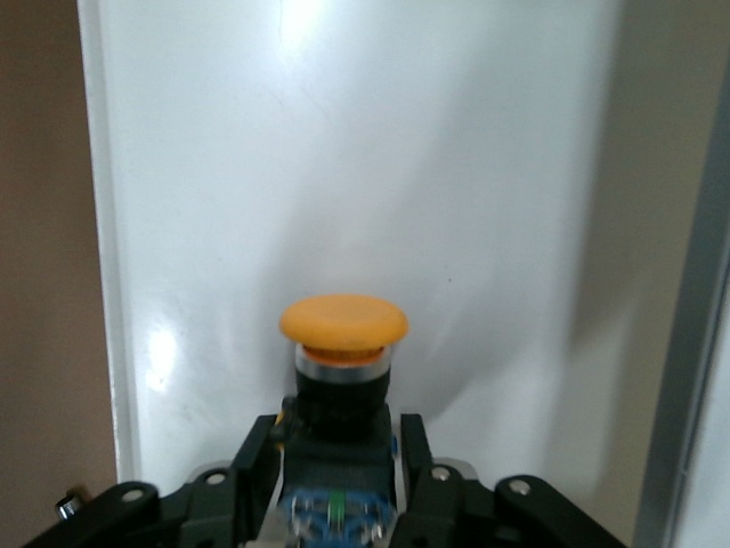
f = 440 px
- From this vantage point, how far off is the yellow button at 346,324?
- 13.2 centimeters
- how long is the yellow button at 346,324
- 3.9 centimeters
